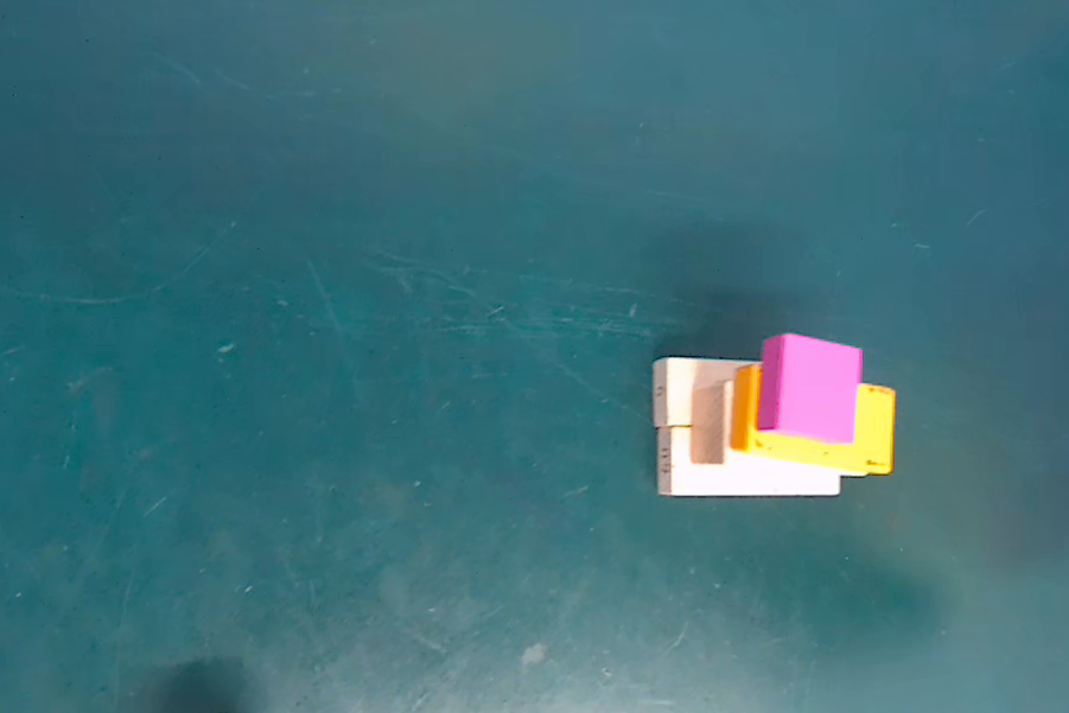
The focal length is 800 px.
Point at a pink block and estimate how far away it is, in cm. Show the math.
Location: (810, 375)
Edges: (760, 381), (856, 394)
Apparent size = sqrt((856 - 760)^2 + (394 - 381)^2) = 97 px
Real size: about 3.3 cm
Depth = focal length * real size / apparent size = 800 * 3.3 / 97 = 27.2 cm
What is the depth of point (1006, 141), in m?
0.392
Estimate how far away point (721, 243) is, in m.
0.335
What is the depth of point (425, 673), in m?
0.279
